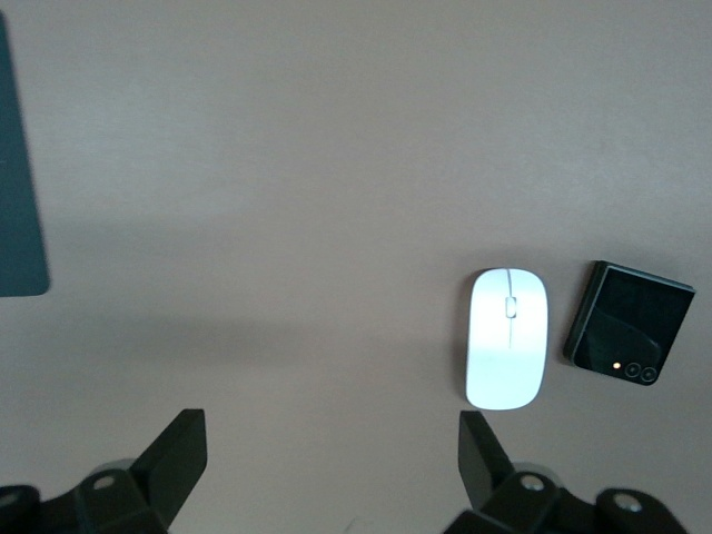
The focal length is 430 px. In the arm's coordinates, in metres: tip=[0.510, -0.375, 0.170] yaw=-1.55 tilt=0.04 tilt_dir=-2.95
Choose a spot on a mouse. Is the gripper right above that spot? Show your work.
Mouse: pixel (506, 339)
Where the gripper would land: (345, 323)
Offset right in the picture: about 0.119 m
Offset up in the picture: about -0.008 m
Picture right, in the arm's axes = (cos(yaw), sin(yaw)) = (cos(-1.55), sin(-1.55)) = (0.021, -1.000)
Picture up, in the arm's axes = (-sin(yaw), cos(yaw)) = (1.000, 0.021)
Move = offset right * picture right + offset up * picture up = 0.119 * (0.021, -1.000) + (-0.008) * (1.000, 0.021) = (-0.006, -0.119) m
Target = tip + move = (0.510, -0.375) + (-0.006, -0.119) = (0.504, -0.494) m
Length of the move = sqrt((-0.006)^2 + (-0.119)^2) = 0.119 m
Lined up (within 0.02 m)? 0.119 >= 0.02, so no
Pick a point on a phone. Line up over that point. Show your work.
Phone: pixel (631, 339)
Where the gripper would land: (345, 323)
Offset right in the picture: about 0.219 m
Offset up in the picture: about -0.015 m
Picture right, in the arm's axes = (cos(yaw), sin(yaw)) = (cos(-1.55), sin(-1.55)) = (0.021, -1.000)
Picture up, in the arm's axes = (-sin(yaw), cos(yaw)) = (1.000, 0.021)
Move = offset right * picture right + offset up * picture up = 0.219 * (0.021, -1.000) + (-0.015) * (1.000, 0.021) = (-0.010, -0.219) m
Target = tip + move = (0.510, -0.375) + (-0.010, -0.219) = (0.500, -0.594) m
Length of the move = sqrt((-0.010)^2 + (-0.219)^2) = 0.219 m
Lined up to begin with (within 0.02 m)? 0.219 >= 0.02, so no
